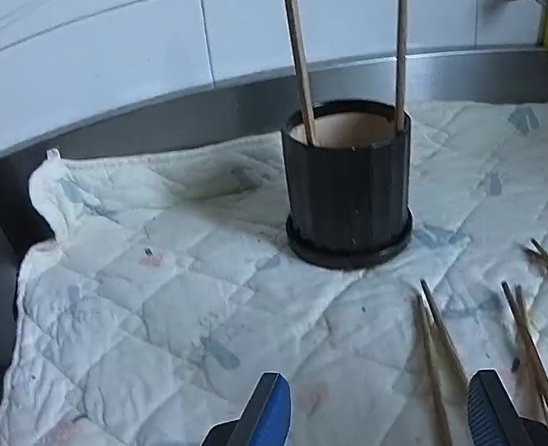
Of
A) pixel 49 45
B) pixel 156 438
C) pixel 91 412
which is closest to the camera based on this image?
pixel 156 438

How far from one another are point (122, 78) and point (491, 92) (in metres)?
0.451

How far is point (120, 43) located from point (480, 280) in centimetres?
41.8

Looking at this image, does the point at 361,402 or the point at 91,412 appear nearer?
the point at 361,402

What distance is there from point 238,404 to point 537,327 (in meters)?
0.221

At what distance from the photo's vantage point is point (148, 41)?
0.443 meters

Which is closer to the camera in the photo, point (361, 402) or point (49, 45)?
point (361, 402)

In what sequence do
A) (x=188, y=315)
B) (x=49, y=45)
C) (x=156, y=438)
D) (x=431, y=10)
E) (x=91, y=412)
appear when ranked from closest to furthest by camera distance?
(x=156, y=438), (x=91, y=412), (x=188, y=315), (x=49, y=45), (x=431, y=10)

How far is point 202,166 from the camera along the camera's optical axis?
1.603ft

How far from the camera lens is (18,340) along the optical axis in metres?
0.362

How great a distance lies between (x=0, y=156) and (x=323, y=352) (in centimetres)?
40.4

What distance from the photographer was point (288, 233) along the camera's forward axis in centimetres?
40.5

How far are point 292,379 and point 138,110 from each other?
0.317 meters

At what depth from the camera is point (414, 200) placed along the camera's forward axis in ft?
1.453

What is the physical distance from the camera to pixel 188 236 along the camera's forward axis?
44.5cm

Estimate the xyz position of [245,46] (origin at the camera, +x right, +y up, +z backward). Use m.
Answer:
(-0.038, 0.191, -0.471)

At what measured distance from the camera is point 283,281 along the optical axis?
1.225ft

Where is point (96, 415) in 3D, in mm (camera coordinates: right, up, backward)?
(-133, -130, -288)

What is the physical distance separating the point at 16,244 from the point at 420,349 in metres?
0.436

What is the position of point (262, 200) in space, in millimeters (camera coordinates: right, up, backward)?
(-13, 23, -478)

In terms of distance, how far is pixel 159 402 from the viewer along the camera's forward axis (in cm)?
29.1

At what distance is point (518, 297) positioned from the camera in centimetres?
31.0

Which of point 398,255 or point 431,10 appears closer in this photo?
point 398,255
